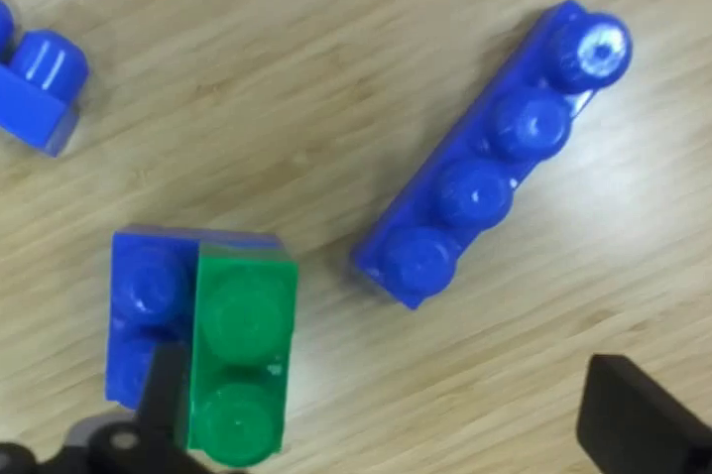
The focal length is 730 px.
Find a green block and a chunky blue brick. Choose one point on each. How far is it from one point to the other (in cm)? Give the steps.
Green block: at (248, 276), depth ≈ 20.6 cm
Chunky blue brick: at (570, 60), depth ≈ 25.3 cm
Offset in the image plane ≈ 13.5 cm
Depth offset = 25.3 − 20.6 = 4.7 cm
Distance = √(offset in the image plane² + depth offset²) = √(13.5² + 4.7²) = 14.3 cm
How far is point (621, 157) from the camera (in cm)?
29.7
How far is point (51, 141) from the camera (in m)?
0.266
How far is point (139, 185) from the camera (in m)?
0.294
